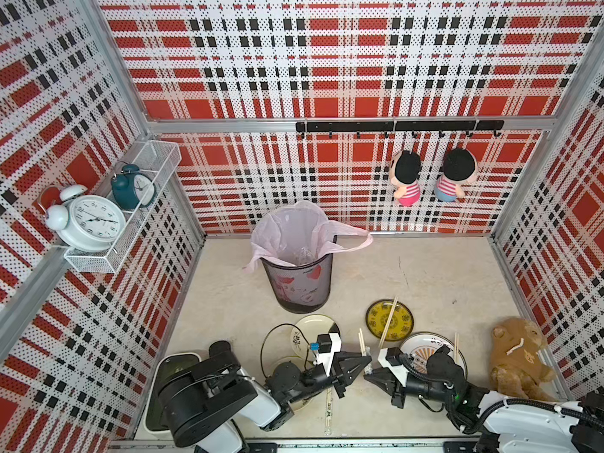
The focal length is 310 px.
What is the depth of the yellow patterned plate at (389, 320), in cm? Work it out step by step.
True size ~ 15.3 cm
Opposite edges: (365, 320), (413, 320)
Apparent size = 413 - 365 = 48 px
Depth = focal length * true size / apparent size = 310 * 15.3 / 48 = 98.8 cm
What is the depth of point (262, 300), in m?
1.055
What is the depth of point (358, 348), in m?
0.695
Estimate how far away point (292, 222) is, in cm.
94.8
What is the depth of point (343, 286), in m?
1.079
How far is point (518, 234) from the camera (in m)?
1.146
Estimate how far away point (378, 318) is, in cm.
100.1
